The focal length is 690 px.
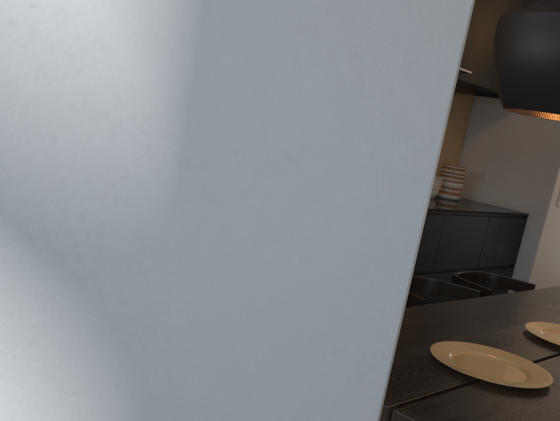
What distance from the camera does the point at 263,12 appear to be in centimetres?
20

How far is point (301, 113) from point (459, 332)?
225 cm

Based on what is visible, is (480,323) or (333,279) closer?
(333,279)

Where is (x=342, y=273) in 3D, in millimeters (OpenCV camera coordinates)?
(23, 24, 257)

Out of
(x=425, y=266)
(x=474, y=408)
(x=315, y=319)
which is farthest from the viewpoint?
(x=425, y=266)

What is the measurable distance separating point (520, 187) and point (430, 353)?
12.6 feet

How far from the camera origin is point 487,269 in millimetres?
5193

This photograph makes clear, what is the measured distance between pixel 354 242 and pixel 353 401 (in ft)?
0.24

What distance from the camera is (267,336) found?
9.2 inches

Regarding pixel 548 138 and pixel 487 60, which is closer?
pixel 487 60

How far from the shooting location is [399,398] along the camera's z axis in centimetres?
163

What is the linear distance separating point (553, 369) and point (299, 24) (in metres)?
2.14

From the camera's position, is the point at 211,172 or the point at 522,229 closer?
the point at 211,172

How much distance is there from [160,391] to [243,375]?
0.11ft

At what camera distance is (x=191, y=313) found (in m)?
0.21

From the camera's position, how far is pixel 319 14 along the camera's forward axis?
0.71 ft

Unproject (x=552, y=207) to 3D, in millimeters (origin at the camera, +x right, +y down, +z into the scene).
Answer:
(2137, -25, 5418)

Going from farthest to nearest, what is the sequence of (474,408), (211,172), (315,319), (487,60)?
1. (487,60)
2. (474,408)
3. (315,319)
4. (211,172)

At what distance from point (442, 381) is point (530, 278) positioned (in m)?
3.97

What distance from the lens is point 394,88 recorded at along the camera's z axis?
0.83 ft

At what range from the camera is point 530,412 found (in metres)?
1.69

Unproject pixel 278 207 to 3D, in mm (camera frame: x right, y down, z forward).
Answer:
(-1, -1, 223)

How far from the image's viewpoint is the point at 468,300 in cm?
289
